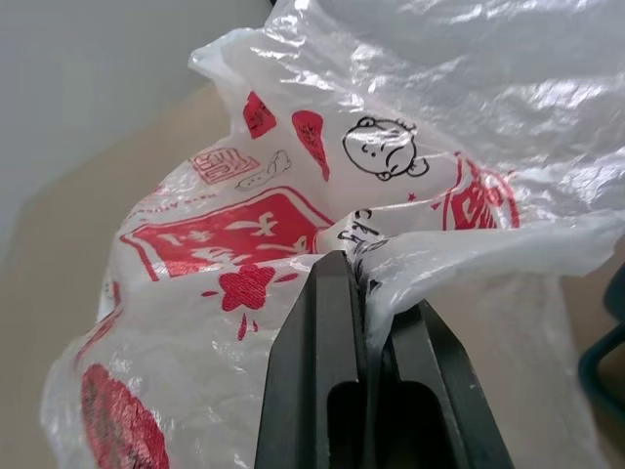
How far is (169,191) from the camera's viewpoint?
0.185 m

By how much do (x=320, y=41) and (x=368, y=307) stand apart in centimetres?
11.8

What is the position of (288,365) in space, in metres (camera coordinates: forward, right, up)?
(0.063, -0.004, -0.022)

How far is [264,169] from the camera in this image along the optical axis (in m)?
0.170

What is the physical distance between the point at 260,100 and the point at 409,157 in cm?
7.3

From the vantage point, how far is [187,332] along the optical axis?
0.390ft

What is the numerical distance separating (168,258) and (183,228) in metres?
0.020

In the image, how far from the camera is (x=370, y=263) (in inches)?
3.29

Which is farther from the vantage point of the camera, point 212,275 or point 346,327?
point 212,275

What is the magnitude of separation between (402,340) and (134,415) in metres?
0.093

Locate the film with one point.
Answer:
[420, 245]

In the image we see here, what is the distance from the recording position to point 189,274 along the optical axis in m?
0.126

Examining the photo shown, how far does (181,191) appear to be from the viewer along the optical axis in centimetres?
18.2

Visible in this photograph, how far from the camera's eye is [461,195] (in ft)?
0.368

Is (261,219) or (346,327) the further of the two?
(261,219)

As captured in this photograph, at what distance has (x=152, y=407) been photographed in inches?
4.45

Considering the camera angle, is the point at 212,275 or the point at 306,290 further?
the point at 212,275

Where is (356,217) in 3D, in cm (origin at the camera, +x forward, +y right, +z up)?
(10.4, 1.2, 0.5)
